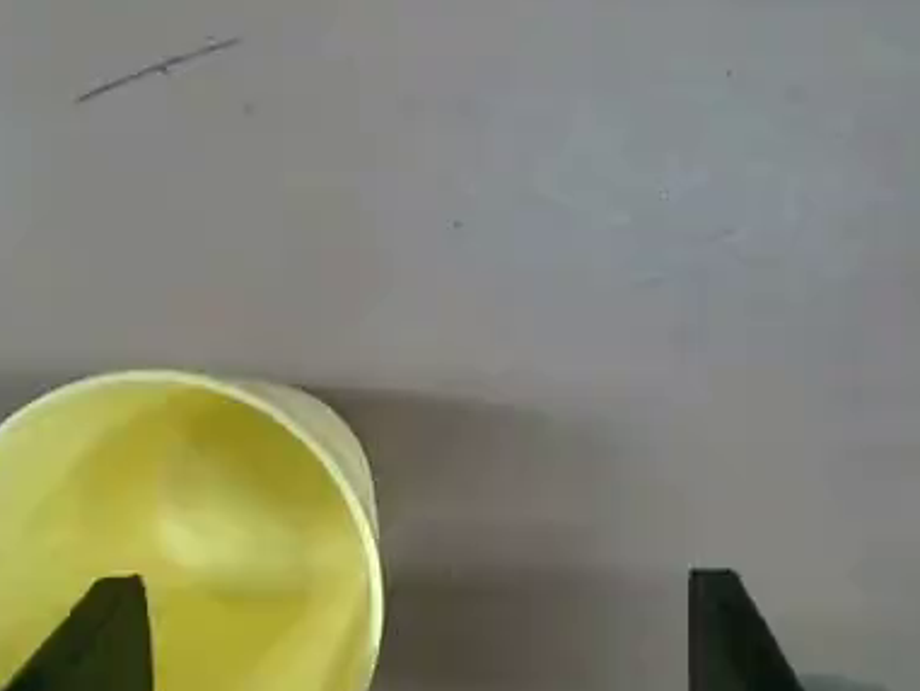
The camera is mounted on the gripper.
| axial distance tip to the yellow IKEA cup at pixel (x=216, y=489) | 7.1 cm |
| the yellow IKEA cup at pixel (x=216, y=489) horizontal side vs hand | Left |
